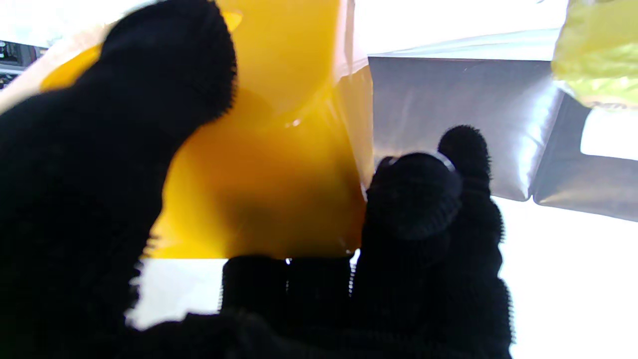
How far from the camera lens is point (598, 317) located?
0.386 metres

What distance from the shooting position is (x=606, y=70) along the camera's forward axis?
0.353 ft

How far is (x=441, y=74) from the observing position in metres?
0.404

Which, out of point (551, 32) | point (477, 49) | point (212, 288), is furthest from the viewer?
point (212, 288)

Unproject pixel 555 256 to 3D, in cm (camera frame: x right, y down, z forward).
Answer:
(35.0, 10.5, 39.4)

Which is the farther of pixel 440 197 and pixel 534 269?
pixel 534 269

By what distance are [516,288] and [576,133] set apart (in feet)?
0.786

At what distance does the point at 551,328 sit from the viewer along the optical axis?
0.409 m

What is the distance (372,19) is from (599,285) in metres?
0.478

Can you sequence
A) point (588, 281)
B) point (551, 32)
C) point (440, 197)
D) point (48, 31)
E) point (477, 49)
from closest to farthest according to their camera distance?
point (440, 197) < point (551, 32) < point (477, 49) < point (588, 281) < point (48, 31)

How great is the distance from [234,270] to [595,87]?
17.5cm

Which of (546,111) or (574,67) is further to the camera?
(546,111)

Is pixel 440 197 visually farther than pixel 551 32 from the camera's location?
No

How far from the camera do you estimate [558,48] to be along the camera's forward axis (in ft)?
0.402

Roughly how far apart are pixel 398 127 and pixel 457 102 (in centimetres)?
9.1

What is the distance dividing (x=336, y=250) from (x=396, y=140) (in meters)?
0.367

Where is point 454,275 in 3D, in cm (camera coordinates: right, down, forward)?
(4.3, 2.8, 8.4)

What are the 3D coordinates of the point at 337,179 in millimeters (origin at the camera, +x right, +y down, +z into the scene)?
(7, -2, 90)

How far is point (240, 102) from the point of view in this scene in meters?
0.078

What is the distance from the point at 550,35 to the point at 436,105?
0.163 m

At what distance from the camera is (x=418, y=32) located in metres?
0.293

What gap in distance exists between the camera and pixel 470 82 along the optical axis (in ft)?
1.282

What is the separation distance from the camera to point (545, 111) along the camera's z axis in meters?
0.365
